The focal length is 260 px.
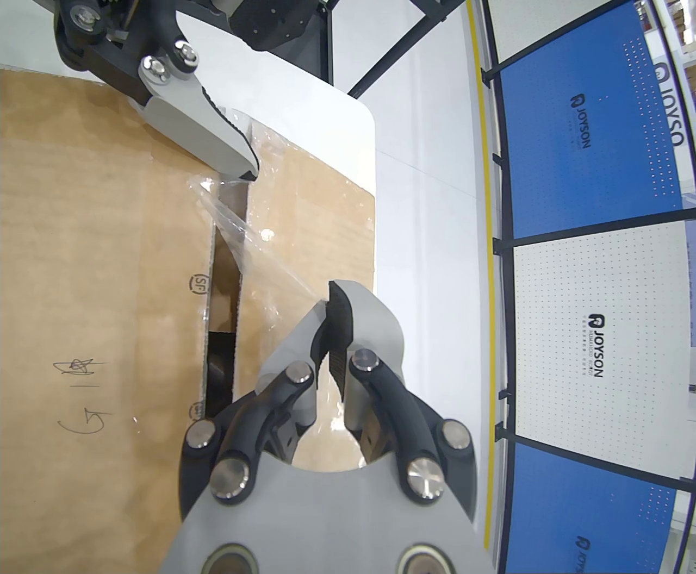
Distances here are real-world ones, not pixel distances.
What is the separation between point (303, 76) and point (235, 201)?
1.192 feet

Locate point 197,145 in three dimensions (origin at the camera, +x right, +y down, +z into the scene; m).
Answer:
(-0.059, -0.061, 0.107)

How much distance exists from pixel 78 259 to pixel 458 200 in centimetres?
200.2

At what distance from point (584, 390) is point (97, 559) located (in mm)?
2326

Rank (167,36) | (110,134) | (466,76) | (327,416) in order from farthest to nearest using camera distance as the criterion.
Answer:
(466,76)
(327,416)
(110,134)
(167,36)

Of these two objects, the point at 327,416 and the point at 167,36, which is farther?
the point at 327,416

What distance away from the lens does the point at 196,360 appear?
119mm

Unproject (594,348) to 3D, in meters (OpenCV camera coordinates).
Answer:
(1.635, 0.367, 1.554)

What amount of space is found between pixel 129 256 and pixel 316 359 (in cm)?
9.0

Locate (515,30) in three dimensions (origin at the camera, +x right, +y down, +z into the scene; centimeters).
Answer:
(138.3, -200.3, 175.5)

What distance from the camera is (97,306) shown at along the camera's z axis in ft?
0.344

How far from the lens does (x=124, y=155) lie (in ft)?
0.352

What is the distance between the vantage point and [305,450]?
0.561 feet

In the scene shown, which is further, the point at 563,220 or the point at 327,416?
the point at 563,220

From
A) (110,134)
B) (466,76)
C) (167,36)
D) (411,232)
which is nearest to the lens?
(167,36)

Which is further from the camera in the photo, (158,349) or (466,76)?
(466,76)

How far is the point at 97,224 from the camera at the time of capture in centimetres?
10.4

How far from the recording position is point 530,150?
1.844 metres

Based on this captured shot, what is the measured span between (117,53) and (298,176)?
0.092 metres

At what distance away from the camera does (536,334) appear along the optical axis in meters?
1.831

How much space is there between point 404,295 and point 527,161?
5.091 feet

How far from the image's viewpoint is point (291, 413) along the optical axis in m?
0.078

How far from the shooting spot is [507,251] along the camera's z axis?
200.2 cm
